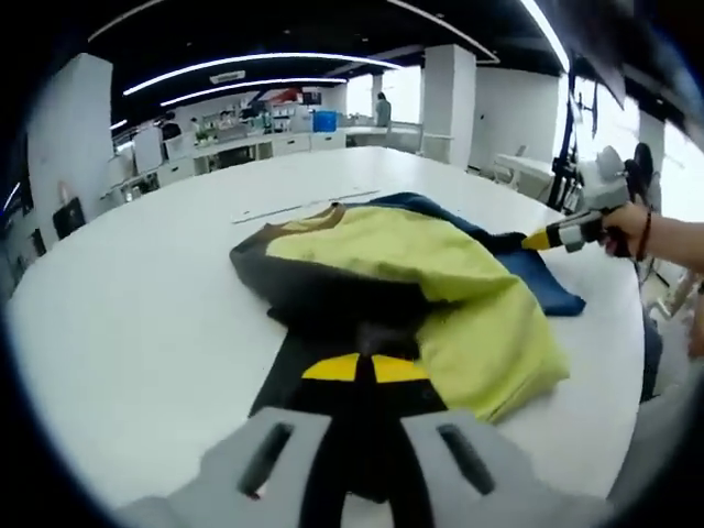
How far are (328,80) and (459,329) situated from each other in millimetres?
7684

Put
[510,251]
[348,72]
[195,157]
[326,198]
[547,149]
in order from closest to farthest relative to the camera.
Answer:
[510,251] < [326,198] < [195,157] < [547,149] < [348,72]

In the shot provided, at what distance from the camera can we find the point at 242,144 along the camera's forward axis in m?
1.911

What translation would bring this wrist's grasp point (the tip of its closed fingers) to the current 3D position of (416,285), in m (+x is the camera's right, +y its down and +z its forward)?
(0.043, -0.031, 0.043)

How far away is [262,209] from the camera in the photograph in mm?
388

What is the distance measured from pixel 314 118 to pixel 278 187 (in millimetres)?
2341

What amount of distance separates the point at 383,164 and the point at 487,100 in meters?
5.068

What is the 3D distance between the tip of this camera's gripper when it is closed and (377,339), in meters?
0.024

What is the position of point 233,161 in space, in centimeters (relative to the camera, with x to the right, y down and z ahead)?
(-173.5, -132.0, 260.7)

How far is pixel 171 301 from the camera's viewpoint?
0.628 feet

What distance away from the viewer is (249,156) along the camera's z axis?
2719 mm

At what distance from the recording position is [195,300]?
0.198 meters

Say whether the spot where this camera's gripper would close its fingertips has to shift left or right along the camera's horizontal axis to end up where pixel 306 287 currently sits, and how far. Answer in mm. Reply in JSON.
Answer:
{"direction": "left", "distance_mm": 40}

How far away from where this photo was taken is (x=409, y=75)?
4.353 meters

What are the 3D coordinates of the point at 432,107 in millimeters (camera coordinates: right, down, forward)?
(1388, -2943, 3672)

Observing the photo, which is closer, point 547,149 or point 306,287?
point 306,287

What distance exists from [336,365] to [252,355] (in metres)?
0.096

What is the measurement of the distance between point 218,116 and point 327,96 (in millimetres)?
3296

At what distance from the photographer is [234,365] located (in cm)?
14.6

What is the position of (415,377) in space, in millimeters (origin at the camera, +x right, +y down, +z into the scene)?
(23, 50, 87)

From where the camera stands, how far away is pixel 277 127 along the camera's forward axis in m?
4.714

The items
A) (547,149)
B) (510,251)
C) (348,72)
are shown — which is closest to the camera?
(510,251)

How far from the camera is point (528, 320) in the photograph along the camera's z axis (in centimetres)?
12.7

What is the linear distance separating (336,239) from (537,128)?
5.106 metres

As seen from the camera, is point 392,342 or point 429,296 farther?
point 429,296

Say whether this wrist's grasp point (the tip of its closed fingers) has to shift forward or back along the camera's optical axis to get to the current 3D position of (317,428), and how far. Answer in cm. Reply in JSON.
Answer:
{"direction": "back", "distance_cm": 6.9}

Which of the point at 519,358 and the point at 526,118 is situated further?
the point at 526,118
